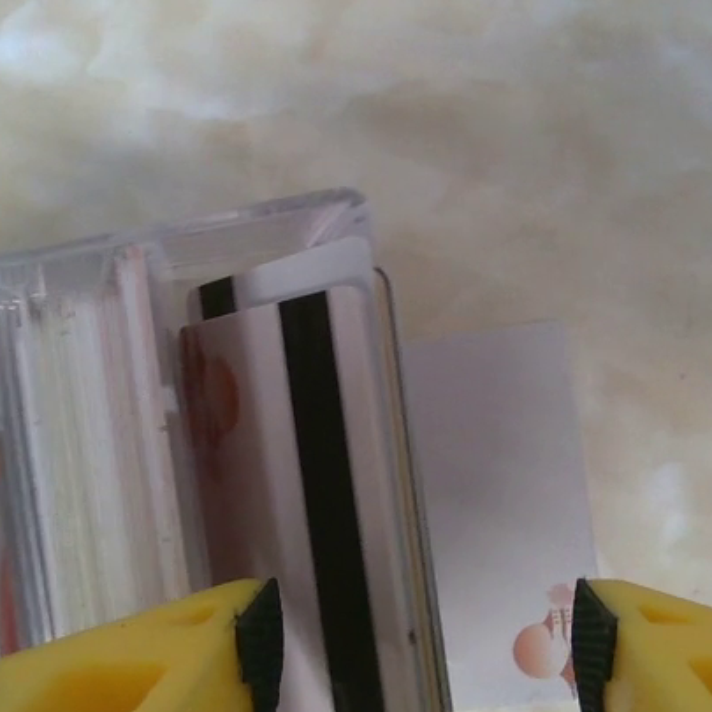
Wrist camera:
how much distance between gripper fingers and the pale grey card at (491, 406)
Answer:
I'd put it at 0.067 m.
